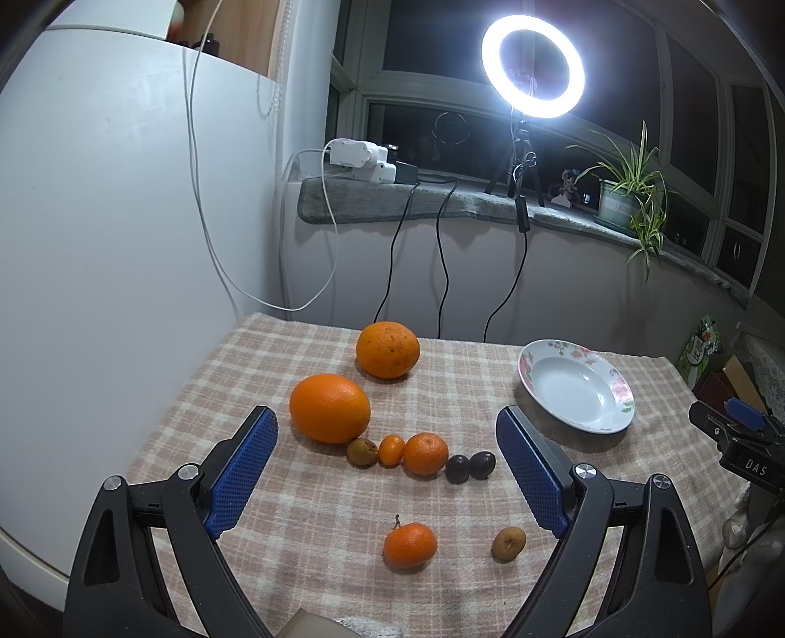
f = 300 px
A curtain drawn across the picture starting from the right side would cover which first, the large orange at <328, 406> or the brown fruit at <508, 544>? the brown fruit
Moving straight from the camera at a steady speed, which of the large orange at <328, 406> or the brown fruit at <508, 544> would be reached sooner? the brown fruit
Reading the objects left to right like words in a sentence, does the large orange at <328, 406> come after or before the brown fruit at <508, 544>? before
With only the camera's flash as light, would the large orange at <328, 406> receive more flash light than the brown fruit at <508, 544>? no
